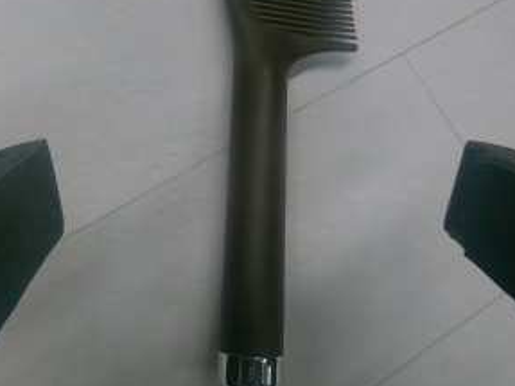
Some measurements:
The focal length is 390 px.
Question: will need to grip the handle, how wide is it
(in millimetres) Roughly is fine.
Answer: 18 mm

Question: What's the span of the handle along its longest direction, in millimetres? Roughly is fine.
Answer: 96 mm

Question: How far from the camera would you say the handle is, in millimetres? Roughly is fine.
Answer: 123 mm

Question: Report the point-to-point distance between the comb near [289, 11] and the handle near [255, 225]. (in millimetres) Roughly is fine.
Answer: 80 mm

Question: Depth reading at the comb near [289, 11], in millimetres? Roughly is fine.
Answer: 142 mm

